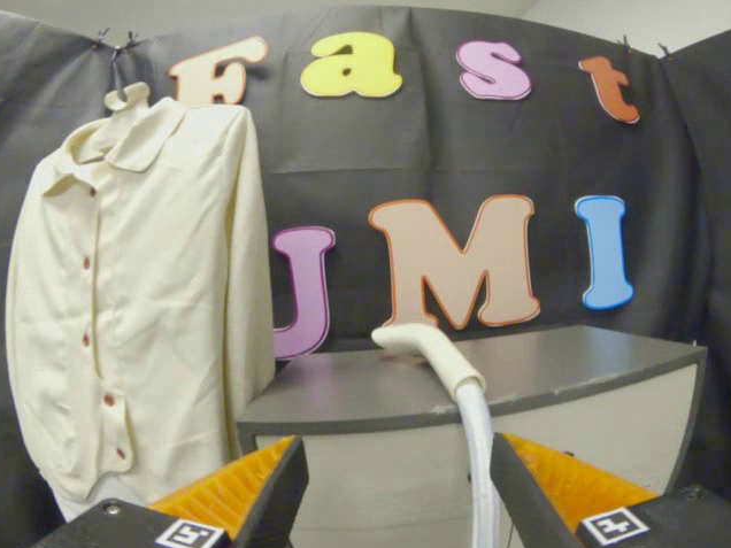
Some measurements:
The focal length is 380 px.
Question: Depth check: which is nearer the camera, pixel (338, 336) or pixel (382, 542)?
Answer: pixel (382, 542)

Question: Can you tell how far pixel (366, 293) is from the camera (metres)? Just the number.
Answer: 0.736

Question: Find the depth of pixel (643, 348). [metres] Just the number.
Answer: 0.376

